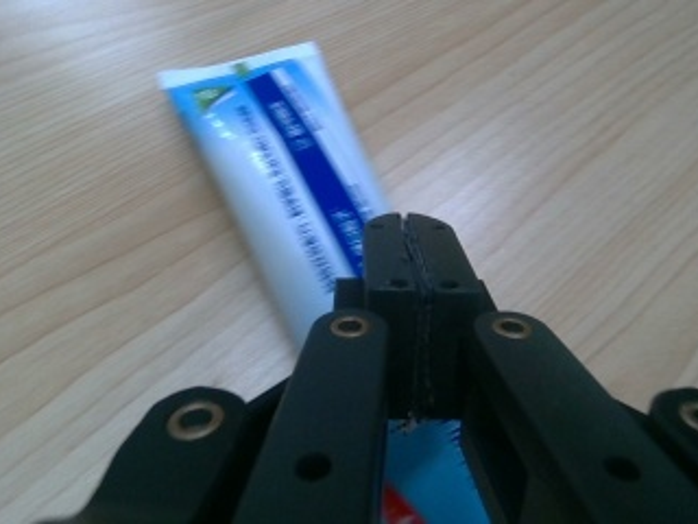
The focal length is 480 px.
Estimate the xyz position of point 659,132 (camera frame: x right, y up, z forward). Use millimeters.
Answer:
(124, 52, 182)

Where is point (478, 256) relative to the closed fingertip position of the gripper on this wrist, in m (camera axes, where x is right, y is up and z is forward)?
(0.028, 0.004, 0.044)

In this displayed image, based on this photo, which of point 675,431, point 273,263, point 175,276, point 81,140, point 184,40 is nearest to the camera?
point 675,431

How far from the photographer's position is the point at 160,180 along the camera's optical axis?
164mm

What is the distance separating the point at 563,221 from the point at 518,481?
0.12 metres

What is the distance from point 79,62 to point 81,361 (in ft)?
0.39

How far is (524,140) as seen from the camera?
0.581 feet

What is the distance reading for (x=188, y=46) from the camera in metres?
0.19

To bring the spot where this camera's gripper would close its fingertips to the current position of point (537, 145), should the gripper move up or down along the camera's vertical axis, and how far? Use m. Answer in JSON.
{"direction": "up", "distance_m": 0.046}

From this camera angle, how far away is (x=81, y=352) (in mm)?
138

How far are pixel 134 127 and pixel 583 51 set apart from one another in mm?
186

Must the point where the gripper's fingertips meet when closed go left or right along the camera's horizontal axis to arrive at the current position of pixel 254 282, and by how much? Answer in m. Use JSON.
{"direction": "left", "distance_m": 0.045}

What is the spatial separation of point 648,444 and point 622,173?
14.9 centimetres

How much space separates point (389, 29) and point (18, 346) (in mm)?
177

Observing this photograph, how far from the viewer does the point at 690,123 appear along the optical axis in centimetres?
18.4

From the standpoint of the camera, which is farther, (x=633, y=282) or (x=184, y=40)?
(x=184, y=40)

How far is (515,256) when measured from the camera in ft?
0.51

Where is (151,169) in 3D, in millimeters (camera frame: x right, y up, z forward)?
(-68, 32, 166)

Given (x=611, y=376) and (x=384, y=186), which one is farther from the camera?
(x=384, y=186)

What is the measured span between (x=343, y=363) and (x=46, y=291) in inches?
4.69

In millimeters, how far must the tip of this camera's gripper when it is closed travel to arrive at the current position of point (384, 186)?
62

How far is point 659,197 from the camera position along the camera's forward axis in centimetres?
16.8

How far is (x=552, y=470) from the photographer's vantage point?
0.05 m

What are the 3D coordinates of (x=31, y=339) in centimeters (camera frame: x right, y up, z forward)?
(-9.1, -2.2, 14.0)

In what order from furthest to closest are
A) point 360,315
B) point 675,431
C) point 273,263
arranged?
point 273,263 > point 360,315 > point 675,431

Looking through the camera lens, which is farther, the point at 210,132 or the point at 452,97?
the point at 452,97

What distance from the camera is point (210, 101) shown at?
0.522ft
